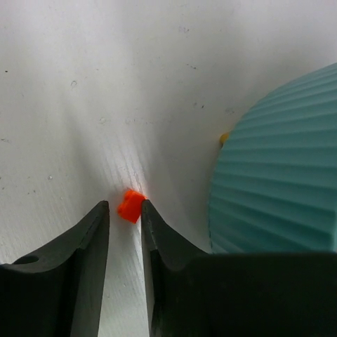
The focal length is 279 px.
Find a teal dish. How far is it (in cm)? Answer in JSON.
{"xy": [280, 182], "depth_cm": 9.1}
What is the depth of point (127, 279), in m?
0.158
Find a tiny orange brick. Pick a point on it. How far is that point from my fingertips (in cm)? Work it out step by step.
Where the fingertips would meet: at (125, 206), depth: about 14.9 cm
Tiny orange brick: at (131, 206), depth: about 15.2 cm
Ahead = object depth - fingertip depth = 15.2 - 14.9 = 0.3 cm
Right of the fingertips: about 0.3 cm
Down from the fingertips: about 0.1 cm
Total distance = sqrt(ahead^2 + right^2 + down^2) = sqrt(0.3^2 + 0.3^2 + 0.1^2) = 0.4 cm
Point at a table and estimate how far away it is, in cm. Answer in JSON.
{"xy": [14, 98], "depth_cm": 13.9}
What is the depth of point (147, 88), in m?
0.153
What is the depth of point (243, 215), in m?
0.107
